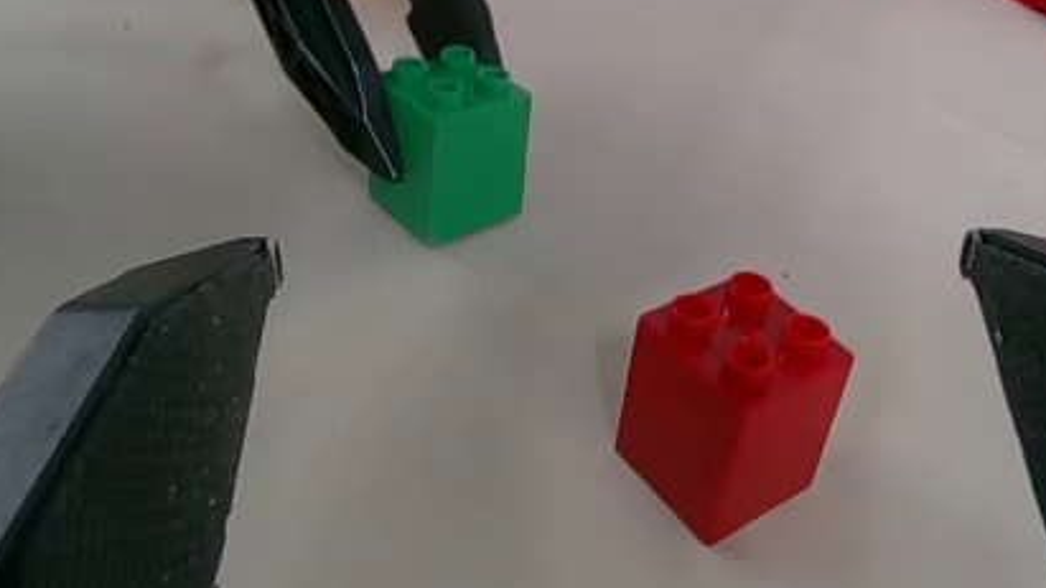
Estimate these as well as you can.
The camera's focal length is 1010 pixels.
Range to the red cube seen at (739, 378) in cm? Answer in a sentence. Seen from the camera, the red cube seen at (739, 378) lies at a depth of 18.2 cm.
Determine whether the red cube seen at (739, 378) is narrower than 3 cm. No
